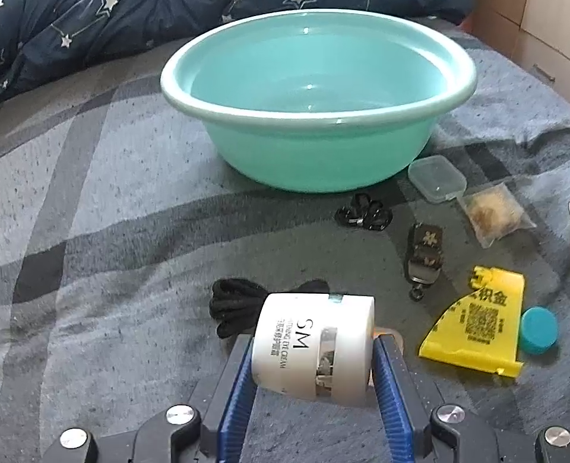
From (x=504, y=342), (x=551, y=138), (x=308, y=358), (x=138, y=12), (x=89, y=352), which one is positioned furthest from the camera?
(x=138, y=12)

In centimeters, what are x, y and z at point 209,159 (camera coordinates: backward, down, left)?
(-33.7, -6.8, 7.2)

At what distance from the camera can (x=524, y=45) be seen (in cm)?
95.5

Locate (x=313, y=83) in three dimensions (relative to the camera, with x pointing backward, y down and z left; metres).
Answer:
(-0.404, -0.174, -0.031)

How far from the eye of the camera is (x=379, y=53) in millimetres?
365

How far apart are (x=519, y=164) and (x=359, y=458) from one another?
11.92 inches

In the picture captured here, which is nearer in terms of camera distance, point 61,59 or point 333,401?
point 333,401

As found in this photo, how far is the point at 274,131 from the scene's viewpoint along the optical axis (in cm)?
20.9

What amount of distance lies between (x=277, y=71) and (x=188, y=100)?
0.194m

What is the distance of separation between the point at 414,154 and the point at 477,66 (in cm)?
30.6

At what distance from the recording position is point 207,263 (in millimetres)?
255

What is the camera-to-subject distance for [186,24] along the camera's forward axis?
22.64 inches

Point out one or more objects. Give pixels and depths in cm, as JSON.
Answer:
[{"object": "white cream jar", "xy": [314, 352], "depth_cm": 10.1}, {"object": "grey blanket", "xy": [22, 209], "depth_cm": 32.6}]

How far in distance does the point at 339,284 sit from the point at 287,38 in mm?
300

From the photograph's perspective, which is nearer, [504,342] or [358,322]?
[358,322]

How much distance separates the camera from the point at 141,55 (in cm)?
57.1

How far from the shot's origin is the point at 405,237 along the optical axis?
10.22 inches

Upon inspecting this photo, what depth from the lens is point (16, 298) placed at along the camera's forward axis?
247 millimetres
